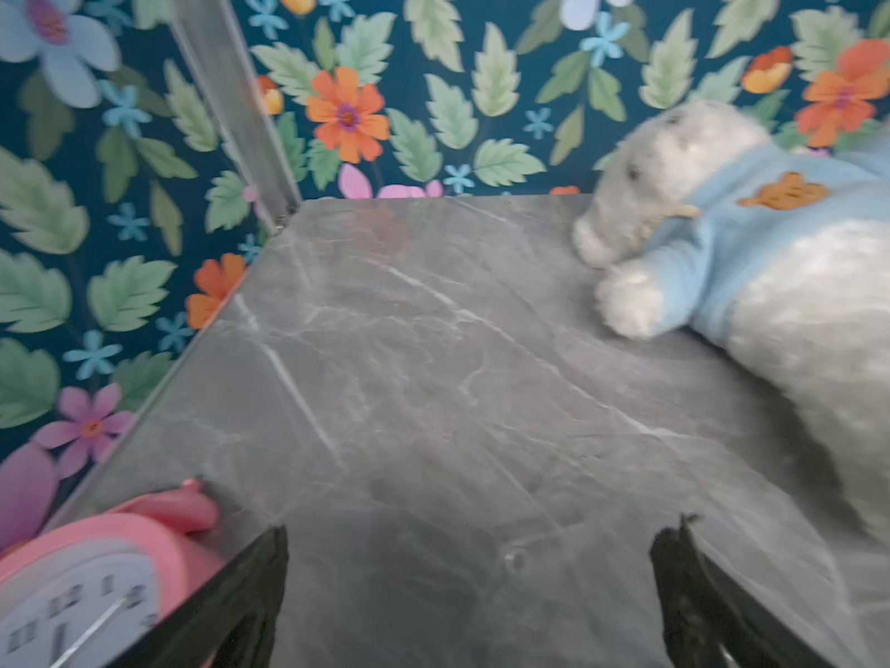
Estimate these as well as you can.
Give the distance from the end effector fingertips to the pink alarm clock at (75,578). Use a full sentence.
The pink alarm clock at (75,578) sits 6.8in from the gripper's fingertips.
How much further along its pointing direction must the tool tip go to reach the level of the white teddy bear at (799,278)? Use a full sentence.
Counting only the direction the gripper points, the white teddy bear at (799,278) is ahead of the jaw tips by 4.6in.
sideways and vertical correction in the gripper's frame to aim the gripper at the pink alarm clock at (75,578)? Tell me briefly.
Go 6.3in left and 2.3in down.
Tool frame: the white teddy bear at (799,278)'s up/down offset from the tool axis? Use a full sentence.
In the wrist view, the vertical jog that puts the tool tip in line with the white teddy bear at (799,278) is 1.1in up.
